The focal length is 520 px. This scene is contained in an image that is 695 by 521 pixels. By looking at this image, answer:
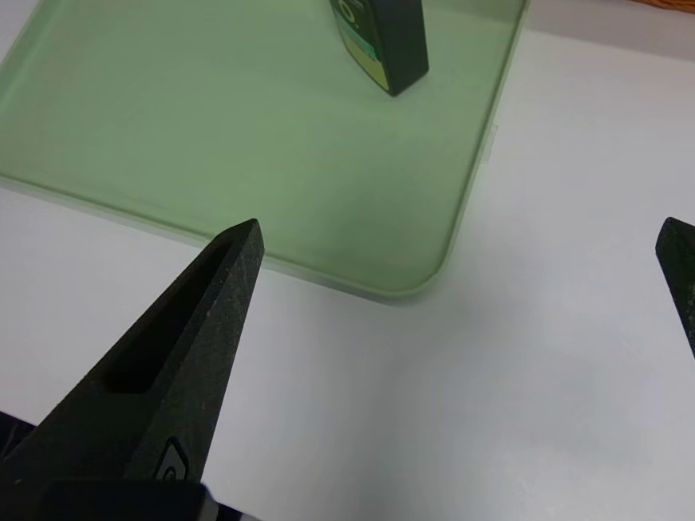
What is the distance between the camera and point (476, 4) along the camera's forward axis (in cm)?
37.5

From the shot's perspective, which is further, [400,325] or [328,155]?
[328,155]

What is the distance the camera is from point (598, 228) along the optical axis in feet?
1.015

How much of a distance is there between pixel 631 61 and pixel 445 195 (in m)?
0.164

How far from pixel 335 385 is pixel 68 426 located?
25.5 centimetres

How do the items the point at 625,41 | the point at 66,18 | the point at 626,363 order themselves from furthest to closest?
1. the point at 66,18
2. the point at 625,41
3. the point at 626,363

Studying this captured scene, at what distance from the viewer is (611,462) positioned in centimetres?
27.1

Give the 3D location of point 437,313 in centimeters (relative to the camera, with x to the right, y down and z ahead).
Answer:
(5.6, 3.3, 31.7)

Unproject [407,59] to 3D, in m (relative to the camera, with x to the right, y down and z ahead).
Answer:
(0.040, -0.132, 0.336)

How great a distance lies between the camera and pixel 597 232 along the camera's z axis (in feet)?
1.014

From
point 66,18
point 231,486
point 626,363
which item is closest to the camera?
point 626,363

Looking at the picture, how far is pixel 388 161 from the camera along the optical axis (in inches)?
13.90

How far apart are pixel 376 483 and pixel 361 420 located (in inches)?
1.40

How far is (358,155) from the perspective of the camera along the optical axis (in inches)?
14.16

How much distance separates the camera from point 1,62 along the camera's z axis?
0.444m

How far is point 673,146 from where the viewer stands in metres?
0.314

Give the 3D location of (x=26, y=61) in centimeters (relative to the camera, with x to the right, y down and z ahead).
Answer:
(-25.5, -16.1, 44.8)

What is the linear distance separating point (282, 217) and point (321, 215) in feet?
0.088

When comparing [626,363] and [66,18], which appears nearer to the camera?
[626,363]

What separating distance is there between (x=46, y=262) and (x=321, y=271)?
7.81 inches

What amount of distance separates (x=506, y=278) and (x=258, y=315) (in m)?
0.159

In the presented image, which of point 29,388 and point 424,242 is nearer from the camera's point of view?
point 424,242

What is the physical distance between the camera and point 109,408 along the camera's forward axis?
7.4 centimetres
